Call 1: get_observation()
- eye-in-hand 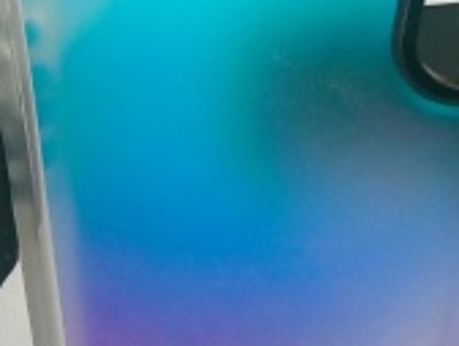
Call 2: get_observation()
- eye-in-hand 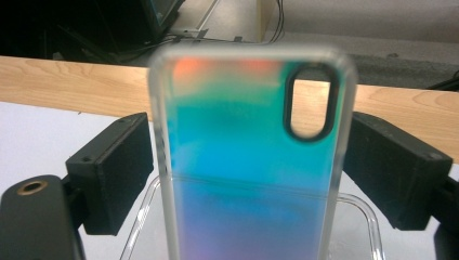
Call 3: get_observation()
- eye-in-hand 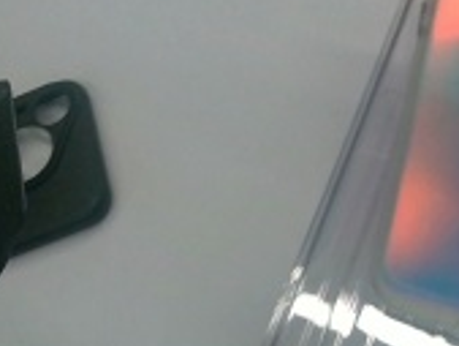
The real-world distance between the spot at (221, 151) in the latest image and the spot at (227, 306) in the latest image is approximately 2.6 in.
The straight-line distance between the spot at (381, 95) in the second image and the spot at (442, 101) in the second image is 2.2 in.
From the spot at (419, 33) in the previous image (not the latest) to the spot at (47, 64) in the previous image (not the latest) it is 72.6 in.
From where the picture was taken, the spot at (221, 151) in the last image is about 10.2 in away.
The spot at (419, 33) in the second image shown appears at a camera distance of 55.7 in.
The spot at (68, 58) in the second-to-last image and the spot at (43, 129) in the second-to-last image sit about 53.0 in from each other.
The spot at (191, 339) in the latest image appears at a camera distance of 8.9 in.
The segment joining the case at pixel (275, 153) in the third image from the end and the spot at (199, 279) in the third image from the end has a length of 1.0 in.
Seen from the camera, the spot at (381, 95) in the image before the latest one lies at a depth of 10.2 in.
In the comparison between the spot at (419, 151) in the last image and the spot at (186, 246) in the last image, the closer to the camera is the spot at (419, 151) in the last image.
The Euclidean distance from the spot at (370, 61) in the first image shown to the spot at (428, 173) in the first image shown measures 0.7 in.
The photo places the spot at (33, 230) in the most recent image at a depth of 9.9 in.
